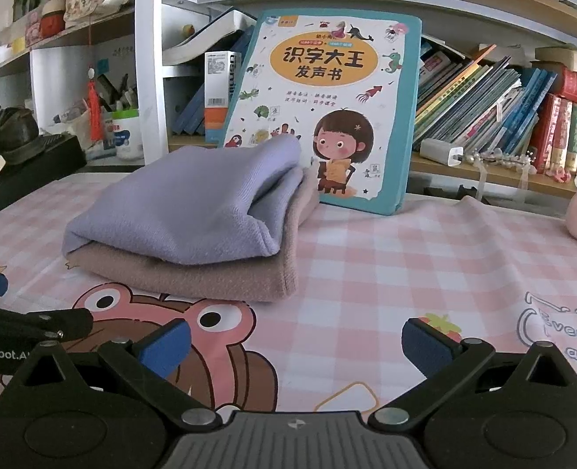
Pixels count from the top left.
Between the crowded bookshelf at pixel x=504, y=95 and the point at x=169, y=119, the one closer to the camera is the crowded bookshelf at pixel x=504, y=95.
Between the point at x=402, y=196 and the point at x=394, y=334, the one closer to the camera is the point at x=394, y=334.
Between the point at x=531, y=106 and the point at x=166, y=200, the one closer to the camera is the point at x=166, y=200.
Between the point at x=397, y=362 and the point at x=391, y=210, the one closer to the camera is the point at x=397, y=362.
The vector from the point at x=394, y=334 to the crowded bookshelf at pixel x=504, y=95 has a length of 448 mm.
